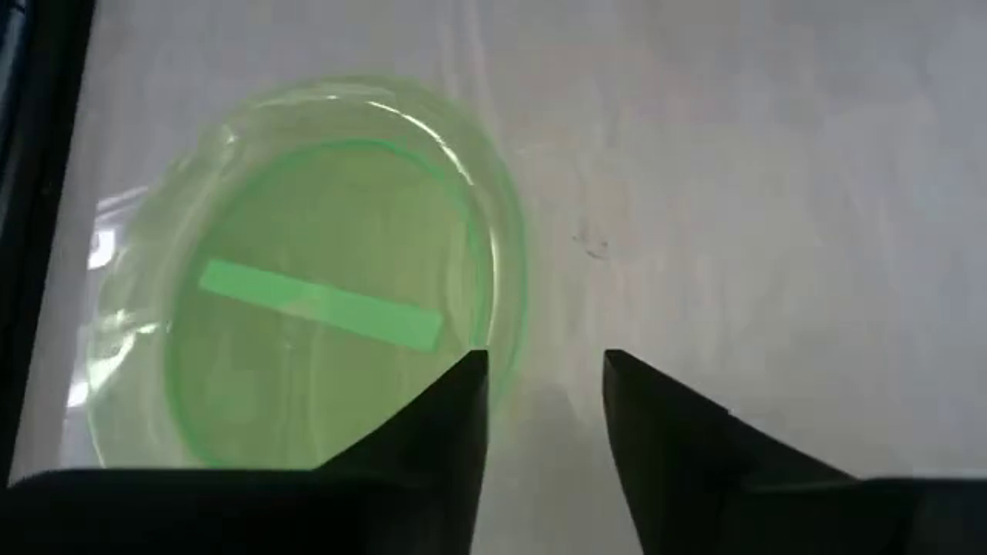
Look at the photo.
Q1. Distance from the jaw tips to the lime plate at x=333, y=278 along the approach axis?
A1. Only counting the approach direction, the lime plate at x=333, y=278 is forward of the fingertip plane by 5.6 cm.

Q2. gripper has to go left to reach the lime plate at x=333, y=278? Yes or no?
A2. yes

